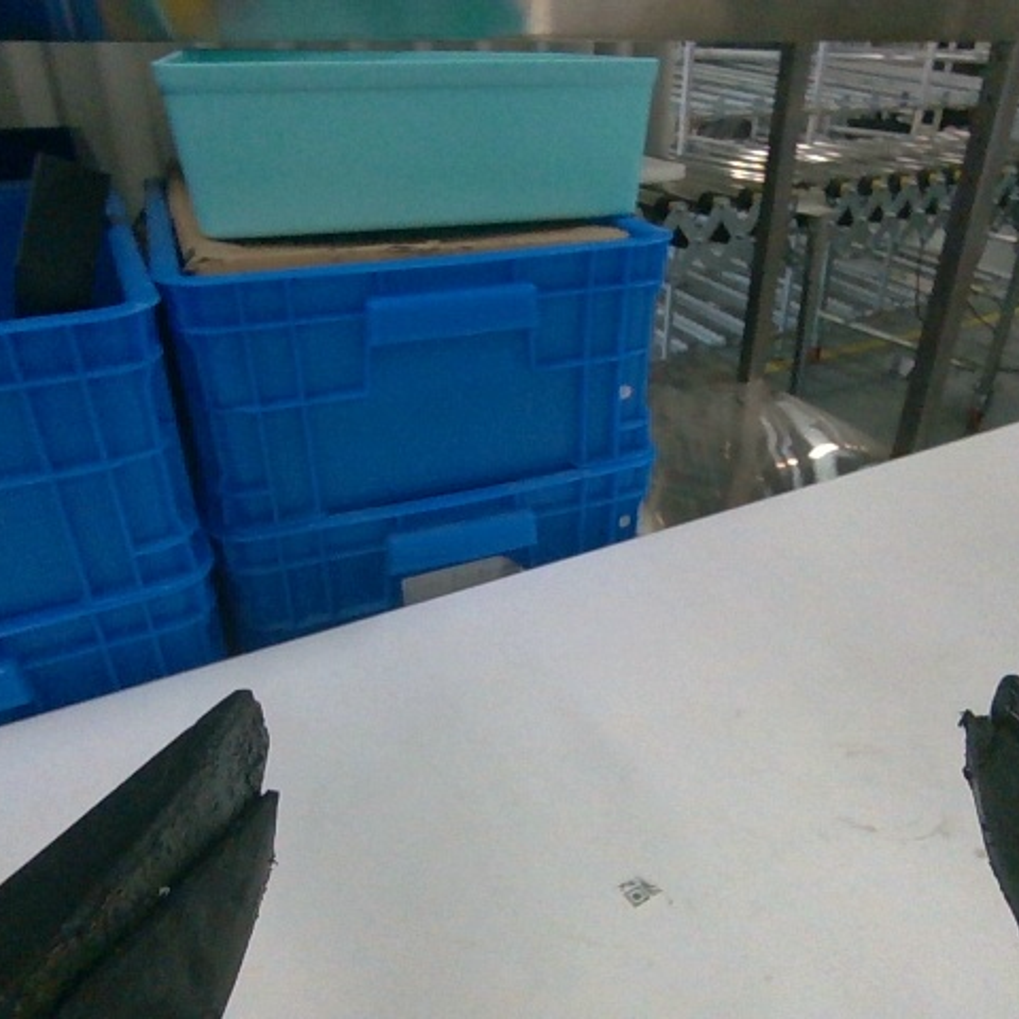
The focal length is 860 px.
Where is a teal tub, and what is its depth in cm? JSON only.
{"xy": [406, 130], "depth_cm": 53.1}
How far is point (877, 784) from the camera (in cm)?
42.0
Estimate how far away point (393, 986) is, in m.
0.334
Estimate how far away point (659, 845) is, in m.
0.390
